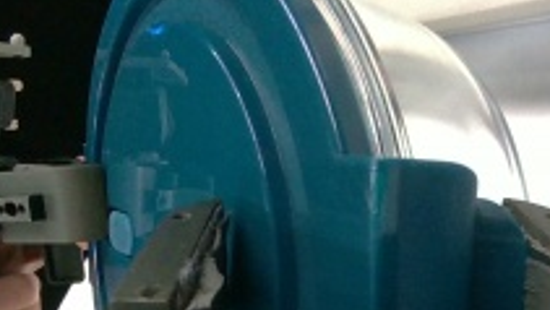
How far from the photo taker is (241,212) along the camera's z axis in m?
0.10

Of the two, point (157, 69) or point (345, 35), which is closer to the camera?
point (345, 35)

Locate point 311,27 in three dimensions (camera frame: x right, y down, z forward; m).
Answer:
(0.006, -0.019, 0.086)

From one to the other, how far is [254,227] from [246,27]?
0.03 m

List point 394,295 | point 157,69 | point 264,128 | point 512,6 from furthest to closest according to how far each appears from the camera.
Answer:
point 512,6
point 157,69
point 264,128
point 394,295

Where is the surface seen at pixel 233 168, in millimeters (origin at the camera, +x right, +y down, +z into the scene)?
(-7, 2, 97)

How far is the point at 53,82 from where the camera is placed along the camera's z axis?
112.1 cm

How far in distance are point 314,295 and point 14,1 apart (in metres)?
1.13

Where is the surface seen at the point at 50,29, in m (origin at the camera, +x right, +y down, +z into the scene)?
(-0.412, -0.228, 1.104)

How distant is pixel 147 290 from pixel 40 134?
114.4 centimetres

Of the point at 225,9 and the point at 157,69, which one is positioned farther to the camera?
the point at 157,69

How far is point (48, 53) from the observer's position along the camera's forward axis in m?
1.11

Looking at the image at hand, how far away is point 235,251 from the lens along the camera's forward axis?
0.319 ft

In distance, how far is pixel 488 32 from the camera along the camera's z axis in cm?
26.6

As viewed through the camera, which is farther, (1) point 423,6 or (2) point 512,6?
(1) point 423,6

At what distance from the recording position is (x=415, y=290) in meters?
0.07

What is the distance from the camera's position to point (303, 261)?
0.270 ft

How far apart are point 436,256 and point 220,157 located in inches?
1.78

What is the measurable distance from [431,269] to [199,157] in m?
0.06

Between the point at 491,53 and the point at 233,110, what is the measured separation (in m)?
0.20

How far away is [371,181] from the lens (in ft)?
0.23

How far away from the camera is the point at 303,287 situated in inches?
3.25

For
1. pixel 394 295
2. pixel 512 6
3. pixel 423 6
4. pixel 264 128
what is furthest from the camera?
pixel 423 6
